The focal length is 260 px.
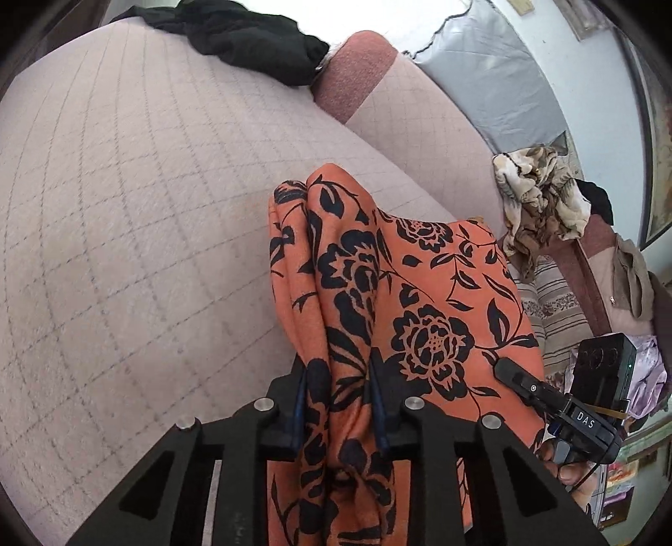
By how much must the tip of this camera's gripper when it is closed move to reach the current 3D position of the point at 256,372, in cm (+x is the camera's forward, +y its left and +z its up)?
(3.7, 5.4, -2.4)

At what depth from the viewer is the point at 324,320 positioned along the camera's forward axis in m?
0.107

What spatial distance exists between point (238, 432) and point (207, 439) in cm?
1.1

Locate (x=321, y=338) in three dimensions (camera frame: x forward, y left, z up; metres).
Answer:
(0.100, 0.005, -0.019)

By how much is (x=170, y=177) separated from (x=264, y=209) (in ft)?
0.321

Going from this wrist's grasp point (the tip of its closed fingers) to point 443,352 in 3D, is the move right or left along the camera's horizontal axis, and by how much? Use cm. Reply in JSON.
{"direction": "right", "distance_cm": 7.7}

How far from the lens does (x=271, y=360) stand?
0.586 feet

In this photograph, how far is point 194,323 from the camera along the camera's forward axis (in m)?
0.153

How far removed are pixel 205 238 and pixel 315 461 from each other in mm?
173

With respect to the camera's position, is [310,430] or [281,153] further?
[281,153]

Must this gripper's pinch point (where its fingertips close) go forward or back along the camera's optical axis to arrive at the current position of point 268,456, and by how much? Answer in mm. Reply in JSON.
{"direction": "back", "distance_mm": 66}

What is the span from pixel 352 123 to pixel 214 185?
42.1 cm

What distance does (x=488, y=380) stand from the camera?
16.2 centimetres

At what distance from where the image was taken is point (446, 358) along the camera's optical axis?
0.547ft

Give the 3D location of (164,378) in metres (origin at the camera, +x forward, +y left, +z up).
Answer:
(0.125, 0.103, -0.054)

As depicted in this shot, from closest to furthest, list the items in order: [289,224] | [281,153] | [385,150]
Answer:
[289,224] < [281,153] < [385,150]

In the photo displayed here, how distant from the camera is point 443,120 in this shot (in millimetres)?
513

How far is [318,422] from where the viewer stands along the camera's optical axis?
8.8 centimetres

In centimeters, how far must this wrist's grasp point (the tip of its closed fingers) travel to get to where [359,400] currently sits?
3.7

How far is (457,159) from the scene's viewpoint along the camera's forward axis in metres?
0.573

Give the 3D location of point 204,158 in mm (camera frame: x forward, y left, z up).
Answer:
(207, 129, 128)

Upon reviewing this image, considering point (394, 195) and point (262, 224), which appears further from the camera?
point (394, 195)

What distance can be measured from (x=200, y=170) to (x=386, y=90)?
0.474 m

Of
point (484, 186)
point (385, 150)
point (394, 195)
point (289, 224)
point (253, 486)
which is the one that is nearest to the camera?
point (253, 486)

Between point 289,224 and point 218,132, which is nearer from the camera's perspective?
point 289,224

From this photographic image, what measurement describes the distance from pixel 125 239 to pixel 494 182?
878 millimetres

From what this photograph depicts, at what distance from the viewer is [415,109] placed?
0.477 meters
